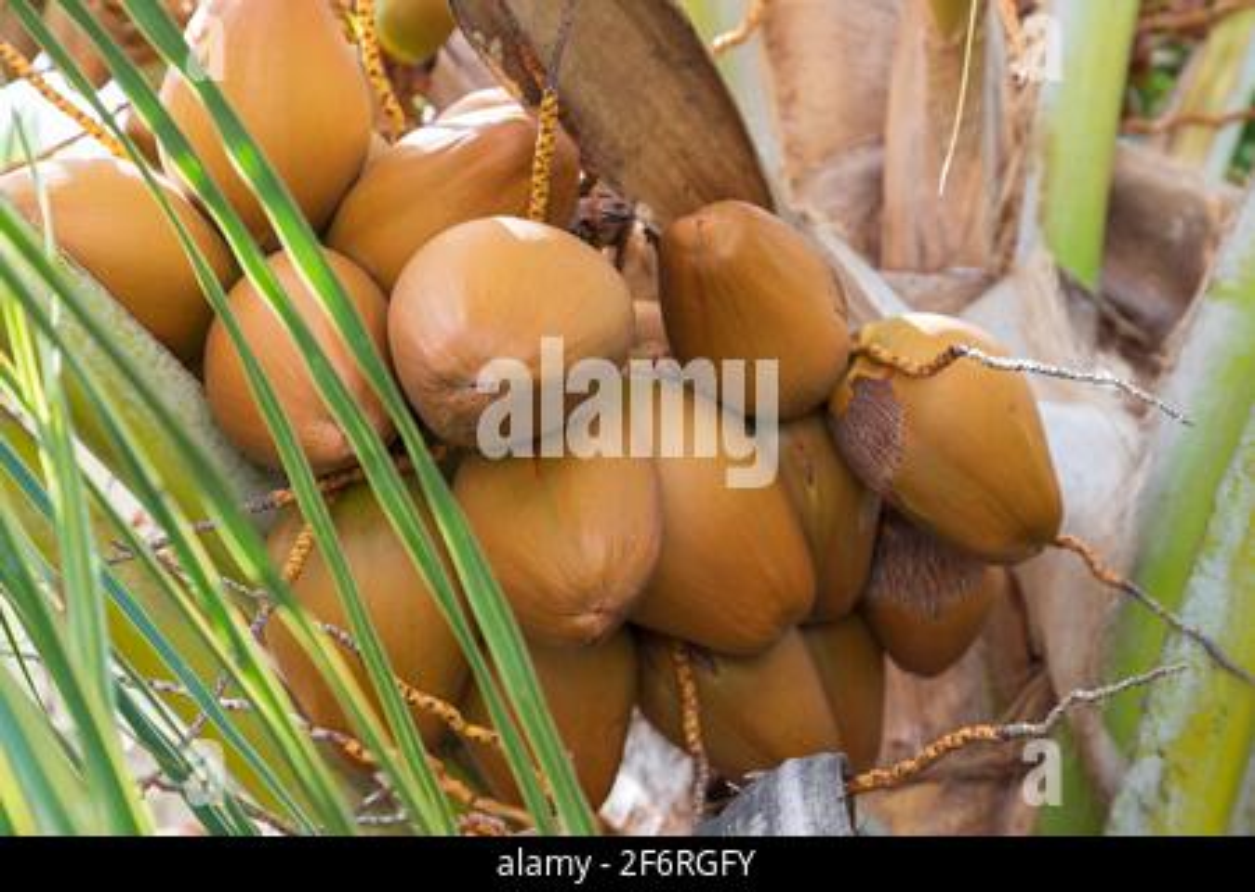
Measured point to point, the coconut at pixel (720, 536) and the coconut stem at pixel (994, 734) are 0.27 metres apart.
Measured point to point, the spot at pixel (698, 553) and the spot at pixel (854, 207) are 0.79 metres apart.
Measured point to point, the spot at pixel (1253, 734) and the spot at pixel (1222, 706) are 0.04 metres apart.
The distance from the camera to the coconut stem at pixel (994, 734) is 2.10 metres.
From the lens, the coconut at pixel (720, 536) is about 2.22 metres away.
